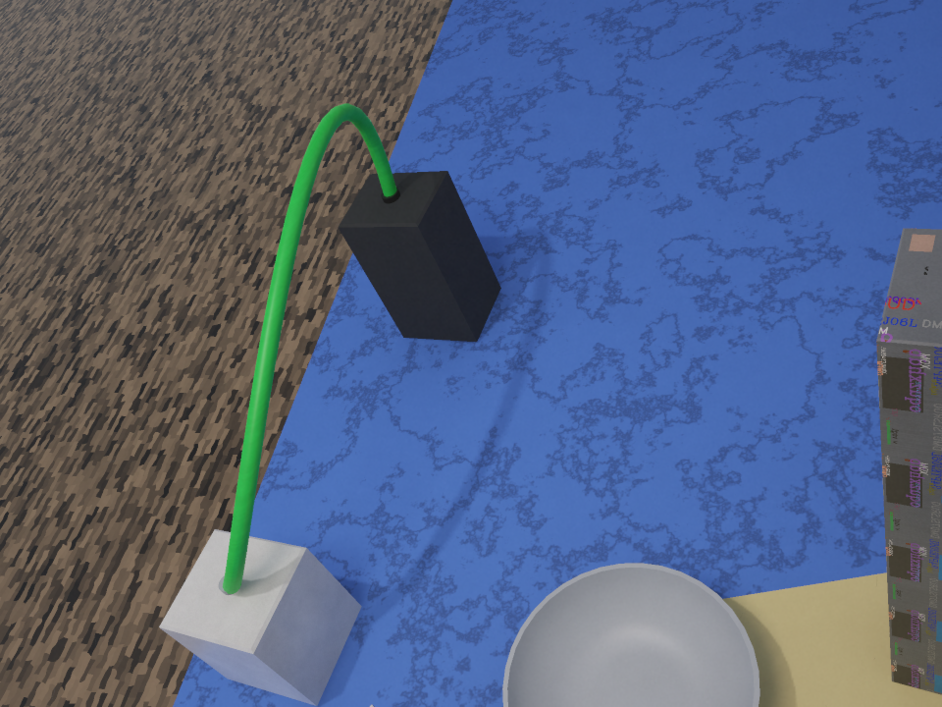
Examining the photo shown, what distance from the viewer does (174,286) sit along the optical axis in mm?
2545

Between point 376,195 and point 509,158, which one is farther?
point 509,158

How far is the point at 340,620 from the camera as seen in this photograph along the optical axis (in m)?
0.632

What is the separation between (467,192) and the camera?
938 millimetres

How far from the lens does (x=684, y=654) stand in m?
0.548

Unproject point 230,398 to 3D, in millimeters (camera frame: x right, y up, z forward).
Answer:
(-567, -105, 2150)

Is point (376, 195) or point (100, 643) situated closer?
point (376, 195)

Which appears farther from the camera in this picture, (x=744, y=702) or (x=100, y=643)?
(x=100, y=643)

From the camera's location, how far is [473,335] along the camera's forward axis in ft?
2.566

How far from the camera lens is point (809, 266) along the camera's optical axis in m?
0.718

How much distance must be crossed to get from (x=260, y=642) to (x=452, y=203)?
36.5 centimetres

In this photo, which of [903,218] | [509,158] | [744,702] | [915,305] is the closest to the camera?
[915,305]

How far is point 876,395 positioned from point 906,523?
268 millimetres

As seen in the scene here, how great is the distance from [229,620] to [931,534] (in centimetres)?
40.6

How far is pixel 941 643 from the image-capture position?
0.446 m

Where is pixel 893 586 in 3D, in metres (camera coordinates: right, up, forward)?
(0.195, -0.108, 0.422)

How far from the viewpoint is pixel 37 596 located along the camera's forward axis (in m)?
1.944

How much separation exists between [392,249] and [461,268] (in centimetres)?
6.3

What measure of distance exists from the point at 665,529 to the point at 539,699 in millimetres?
142

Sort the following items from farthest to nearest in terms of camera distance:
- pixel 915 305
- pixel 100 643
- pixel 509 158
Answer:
pixel 100 643 → pixel 509 158 → pixel 915 305

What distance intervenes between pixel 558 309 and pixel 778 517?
0.885ft

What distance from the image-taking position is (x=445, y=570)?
0.651m

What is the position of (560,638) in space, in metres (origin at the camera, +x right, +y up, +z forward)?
(0.056, -0.177, 0.568)
